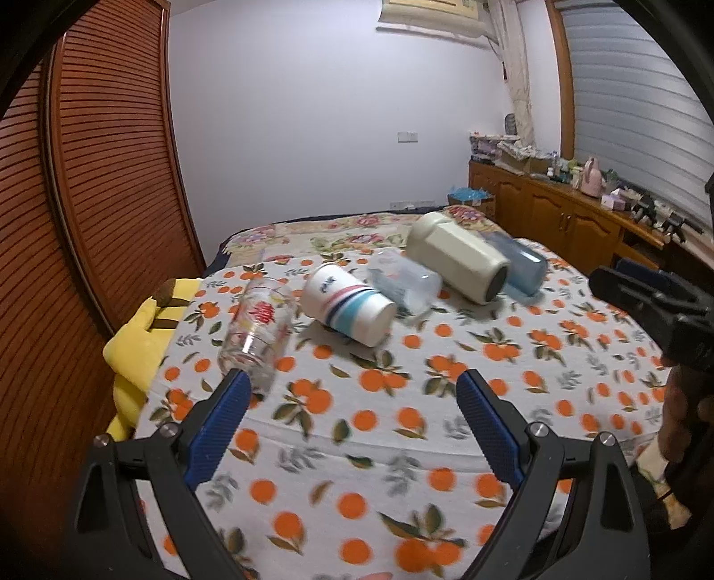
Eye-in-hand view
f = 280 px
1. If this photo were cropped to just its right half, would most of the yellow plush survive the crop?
No
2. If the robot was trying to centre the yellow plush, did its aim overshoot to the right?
Yes
